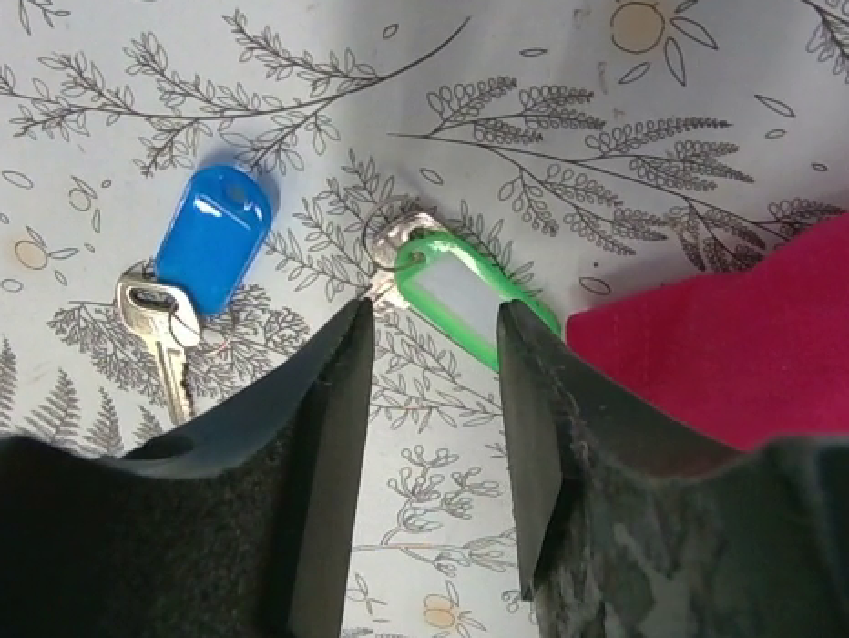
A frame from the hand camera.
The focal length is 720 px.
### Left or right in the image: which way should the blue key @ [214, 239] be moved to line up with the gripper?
Right.

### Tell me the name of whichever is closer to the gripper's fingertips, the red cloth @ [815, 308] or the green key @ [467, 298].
The green key.

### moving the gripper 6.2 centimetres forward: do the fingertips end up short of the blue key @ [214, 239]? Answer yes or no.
No.

